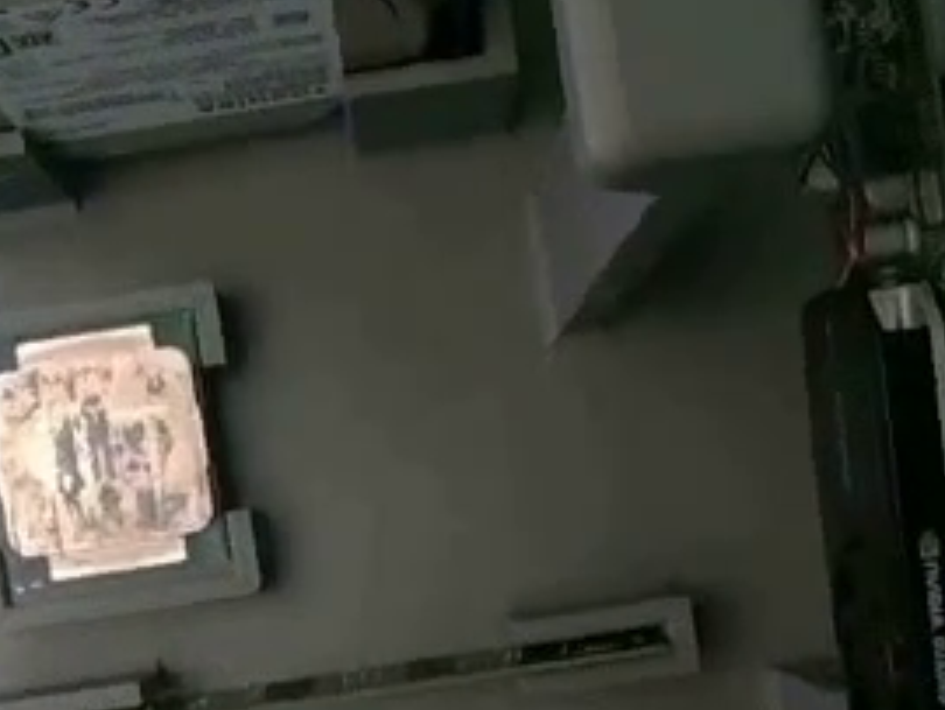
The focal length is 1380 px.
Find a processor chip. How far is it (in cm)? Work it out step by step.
Position in the image: (92, 424)
Edges: (80, 338), (119, 573)
Size in the image = √((119 - 80)² + (573 - 338)²) = 238 px
Real size ≈ 4.8 cm
Depth = focal length · real size / size in the image = 1380 · 4.8 / 238 = 27.8 cm
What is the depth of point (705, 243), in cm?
28.9
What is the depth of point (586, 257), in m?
0.240
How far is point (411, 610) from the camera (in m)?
0.291
